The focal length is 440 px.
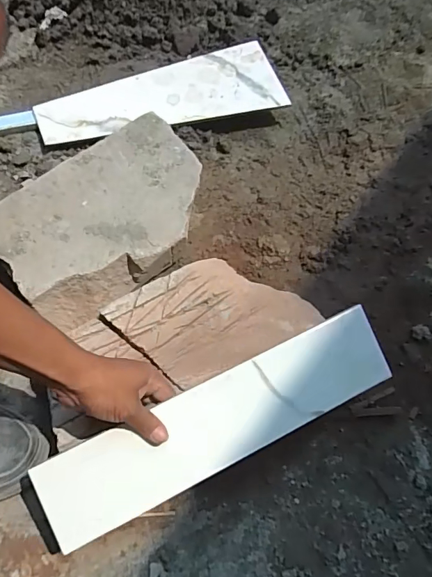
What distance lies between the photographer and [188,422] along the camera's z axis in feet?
1.548

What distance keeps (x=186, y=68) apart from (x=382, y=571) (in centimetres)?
75.5

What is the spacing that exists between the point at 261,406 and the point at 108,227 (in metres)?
0.292

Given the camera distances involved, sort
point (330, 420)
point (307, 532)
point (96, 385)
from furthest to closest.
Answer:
point (330, 420), point (307, 532), point (96, 385)

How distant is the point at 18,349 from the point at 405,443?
0.487 m

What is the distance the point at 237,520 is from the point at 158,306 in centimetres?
26.9

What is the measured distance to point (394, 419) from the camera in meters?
0.593

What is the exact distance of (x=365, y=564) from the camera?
53.1cm

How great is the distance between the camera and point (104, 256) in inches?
21.62

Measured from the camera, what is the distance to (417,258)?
678 mm

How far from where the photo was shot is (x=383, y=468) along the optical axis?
57.1cm

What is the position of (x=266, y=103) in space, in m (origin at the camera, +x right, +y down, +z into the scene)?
(0.084, -0.307, 0.707)

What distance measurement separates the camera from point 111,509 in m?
0.454

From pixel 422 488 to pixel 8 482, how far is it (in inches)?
19.37

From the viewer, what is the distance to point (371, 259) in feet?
2.214

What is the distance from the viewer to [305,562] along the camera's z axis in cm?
52.2

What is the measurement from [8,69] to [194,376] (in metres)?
0.647

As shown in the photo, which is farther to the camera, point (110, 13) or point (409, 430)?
point (110, 13)

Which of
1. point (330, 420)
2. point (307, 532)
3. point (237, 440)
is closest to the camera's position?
point (237, 440)

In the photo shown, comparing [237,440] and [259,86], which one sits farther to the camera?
[259,86]

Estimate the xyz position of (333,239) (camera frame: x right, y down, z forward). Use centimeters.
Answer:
(18.1, -7.7, 67.9)

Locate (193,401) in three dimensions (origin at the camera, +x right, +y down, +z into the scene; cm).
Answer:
(-2.4, 12.0, 47.6)
